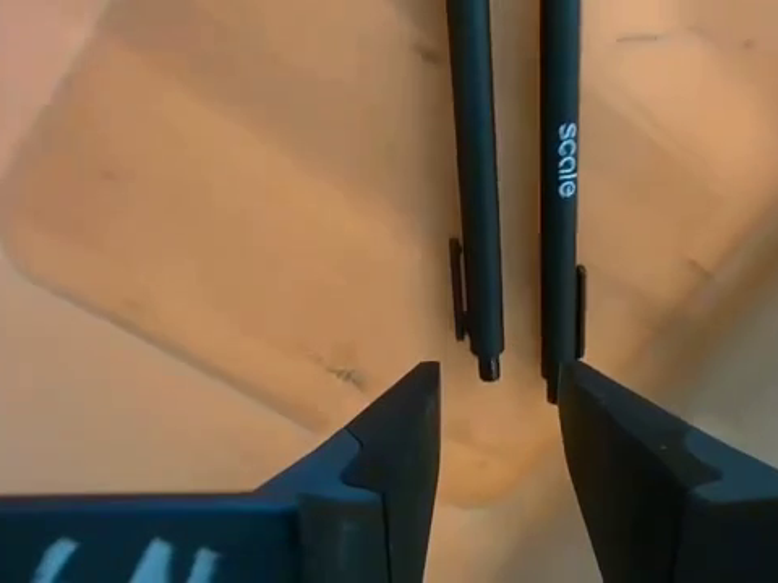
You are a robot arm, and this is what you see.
(1) Moving forward 10 centimetres along where it's aimed, does the hand stay short of the black pen located at column 477, row 251? (yes/no)
Solution: no
